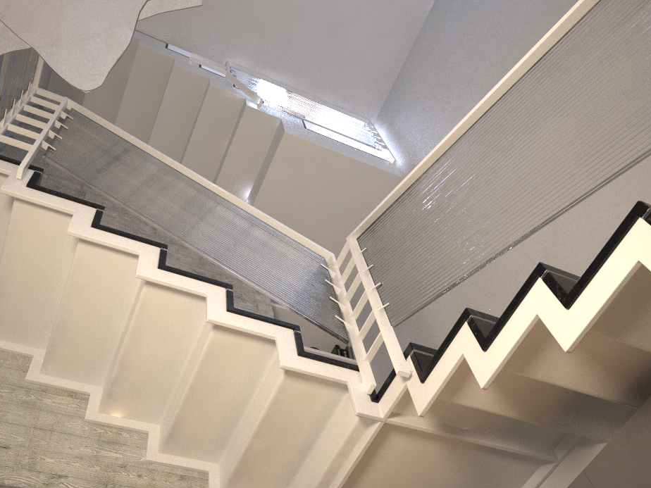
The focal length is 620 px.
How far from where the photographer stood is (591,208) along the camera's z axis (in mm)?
2980

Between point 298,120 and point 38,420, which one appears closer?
point 38,420

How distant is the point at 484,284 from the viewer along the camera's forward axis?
3.57m

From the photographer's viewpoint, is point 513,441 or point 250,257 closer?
point 513,441

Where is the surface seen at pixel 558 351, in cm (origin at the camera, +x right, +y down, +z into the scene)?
(71, 33, 190)

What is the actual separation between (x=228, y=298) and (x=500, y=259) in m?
1.68

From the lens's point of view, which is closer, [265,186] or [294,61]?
[265,186]

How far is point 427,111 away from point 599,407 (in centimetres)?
318

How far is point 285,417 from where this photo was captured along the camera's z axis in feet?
8.42

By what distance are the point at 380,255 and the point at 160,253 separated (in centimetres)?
93

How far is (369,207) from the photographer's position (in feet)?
16.9

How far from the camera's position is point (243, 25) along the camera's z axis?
5.45m

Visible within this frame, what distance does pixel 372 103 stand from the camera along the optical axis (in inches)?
235

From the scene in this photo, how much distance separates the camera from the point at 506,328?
1.85 m

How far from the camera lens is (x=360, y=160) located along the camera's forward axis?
4.94 meters

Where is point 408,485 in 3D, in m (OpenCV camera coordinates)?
(0.36, 1.04, 2.64)

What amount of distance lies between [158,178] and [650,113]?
7.53ft

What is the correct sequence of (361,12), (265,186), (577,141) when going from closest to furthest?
(577,141) < (265,186) < (361,12)

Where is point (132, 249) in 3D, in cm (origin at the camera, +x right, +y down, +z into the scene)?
(-80, 2, 259)

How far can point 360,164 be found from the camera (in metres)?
4.95

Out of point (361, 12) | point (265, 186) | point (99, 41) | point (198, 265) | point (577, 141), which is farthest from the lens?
point (361, 12)

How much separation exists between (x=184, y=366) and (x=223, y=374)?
10.2 inches

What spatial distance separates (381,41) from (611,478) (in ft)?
14.9
